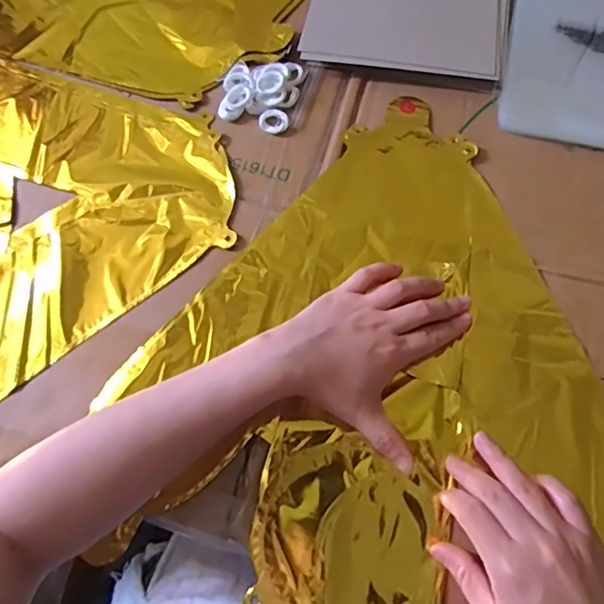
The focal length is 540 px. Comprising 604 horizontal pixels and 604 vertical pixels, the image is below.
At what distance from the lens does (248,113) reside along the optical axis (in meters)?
0.502

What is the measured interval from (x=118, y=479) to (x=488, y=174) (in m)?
0.371

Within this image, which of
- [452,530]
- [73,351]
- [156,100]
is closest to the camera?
[452,530]

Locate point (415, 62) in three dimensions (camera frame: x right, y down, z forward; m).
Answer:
(0.114, -0.241, 0.506)

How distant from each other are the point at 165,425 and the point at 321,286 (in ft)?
0.506

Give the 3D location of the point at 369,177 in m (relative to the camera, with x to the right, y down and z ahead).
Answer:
(0.061, -0.113, 0.474)

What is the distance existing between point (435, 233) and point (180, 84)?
0.944 feet

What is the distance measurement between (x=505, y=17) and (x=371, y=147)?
208mm

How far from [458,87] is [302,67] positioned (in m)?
0.156

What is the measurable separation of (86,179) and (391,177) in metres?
0.275

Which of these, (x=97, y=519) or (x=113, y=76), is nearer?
(x=97, y=519)

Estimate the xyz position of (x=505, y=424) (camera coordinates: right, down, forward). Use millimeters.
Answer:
(147, 84, 407)

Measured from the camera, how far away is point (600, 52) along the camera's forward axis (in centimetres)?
48.5

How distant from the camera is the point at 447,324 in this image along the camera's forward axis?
420 millimetres

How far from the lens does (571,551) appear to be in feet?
1.101

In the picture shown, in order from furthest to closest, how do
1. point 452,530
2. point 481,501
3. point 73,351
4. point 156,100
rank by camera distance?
point 156,100
point 73,351
point 452,530
point 481,501

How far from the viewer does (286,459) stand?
0.413 m

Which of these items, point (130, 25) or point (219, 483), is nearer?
point (219, 483)

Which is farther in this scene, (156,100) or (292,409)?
(156,100)

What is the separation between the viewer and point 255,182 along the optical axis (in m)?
0.482

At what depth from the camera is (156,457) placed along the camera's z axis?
375mm

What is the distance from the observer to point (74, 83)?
531 mm

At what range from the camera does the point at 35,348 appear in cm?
44.7
